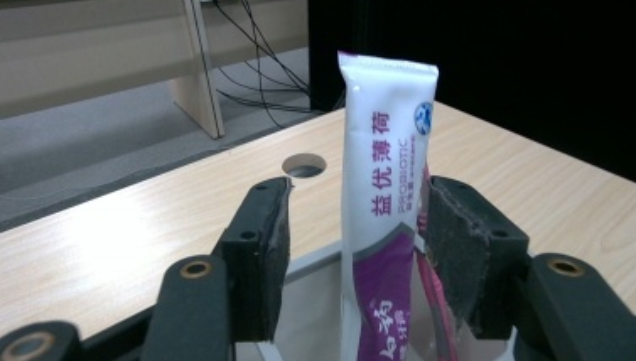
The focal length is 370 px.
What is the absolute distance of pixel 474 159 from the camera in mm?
419

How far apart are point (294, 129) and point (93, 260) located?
0.272 m

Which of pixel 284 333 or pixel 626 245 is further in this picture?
pixel 626 245

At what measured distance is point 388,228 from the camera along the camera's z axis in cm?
9.0

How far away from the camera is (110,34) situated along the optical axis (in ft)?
4.383

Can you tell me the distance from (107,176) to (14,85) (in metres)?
0.459

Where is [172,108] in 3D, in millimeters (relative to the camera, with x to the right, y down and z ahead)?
(-815, -404, 2083)

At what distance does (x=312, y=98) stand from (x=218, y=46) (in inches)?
18.56

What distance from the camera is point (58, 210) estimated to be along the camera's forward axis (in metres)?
1.402

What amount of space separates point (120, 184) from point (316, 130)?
1321 millimetres

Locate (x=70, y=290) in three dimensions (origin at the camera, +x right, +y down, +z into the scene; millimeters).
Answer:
(-189, 84, 284)

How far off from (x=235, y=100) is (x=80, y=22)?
926mm

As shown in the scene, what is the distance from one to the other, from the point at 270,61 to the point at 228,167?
1796mm

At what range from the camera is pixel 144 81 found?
1.483 metres

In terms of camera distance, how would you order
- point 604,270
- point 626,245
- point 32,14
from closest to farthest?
point 604,270
point 626,245
point 32,14

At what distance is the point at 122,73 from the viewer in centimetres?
142.5

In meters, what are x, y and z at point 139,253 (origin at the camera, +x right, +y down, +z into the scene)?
(-0.151, 0.062, 0.314)

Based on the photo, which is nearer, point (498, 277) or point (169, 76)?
point (498, 277)

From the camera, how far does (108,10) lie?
1297 mm

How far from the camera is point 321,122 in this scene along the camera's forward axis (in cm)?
50.3

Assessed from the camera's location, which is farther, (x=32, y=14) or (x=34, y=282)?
(x=32, y=14)

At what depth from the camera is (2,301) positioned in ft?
0.914

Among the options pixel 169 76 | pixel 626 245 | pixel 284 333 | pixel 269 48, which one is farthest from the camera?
pixel 269 48
